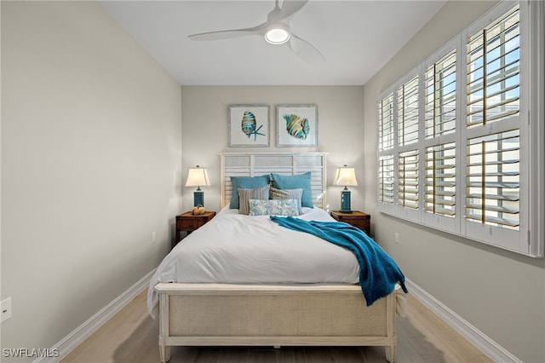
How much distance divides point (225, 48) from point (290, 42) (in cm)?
104

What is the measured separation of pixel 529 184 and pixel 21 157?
2.91 meters

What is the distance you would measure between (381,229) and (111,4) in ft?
12.5

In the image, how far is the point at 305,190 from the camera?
11.9ft

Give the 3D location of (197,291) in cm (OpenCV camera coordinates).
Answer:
(-49, 71, 168)

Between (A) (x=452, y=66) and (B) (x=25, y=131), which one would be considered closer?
(B) (x=25, y=131)

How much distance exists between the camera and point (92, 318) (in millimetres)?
2068

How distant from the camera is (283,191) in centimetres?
343

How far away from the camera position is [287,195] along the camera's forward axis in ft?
11.1

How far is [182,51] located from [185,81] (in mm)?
974

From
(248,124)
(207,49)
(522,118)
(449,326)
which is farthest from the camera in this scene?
(248,124)

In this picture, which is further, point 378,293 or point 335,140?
point 335,140

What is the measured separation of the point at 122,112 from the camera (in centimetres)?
250

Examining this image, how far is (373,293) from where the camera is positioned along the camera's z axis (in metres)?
1.64

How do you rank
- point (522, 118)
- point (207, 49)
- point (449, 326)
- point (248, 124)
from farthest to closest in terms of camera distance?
point (248, 124), point (207, 49), point (449, 326), point (522, 118)

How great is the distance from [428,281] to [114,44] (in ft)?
12.1

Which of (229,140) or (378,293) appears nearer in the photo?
(378,293)

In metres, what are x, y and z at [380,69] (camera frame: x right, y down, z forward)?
(1.46, -1.51, 3.52)

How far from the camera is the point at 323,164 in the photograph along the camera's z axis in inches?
159

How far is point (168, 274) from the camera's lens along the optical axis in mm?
1732

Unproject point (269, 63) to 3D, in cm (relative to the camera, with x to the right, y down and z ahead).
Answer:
(-4, -149, 328)

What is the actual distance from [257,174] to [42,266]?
2763 mm

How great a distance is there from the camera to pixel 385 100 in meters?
3.36
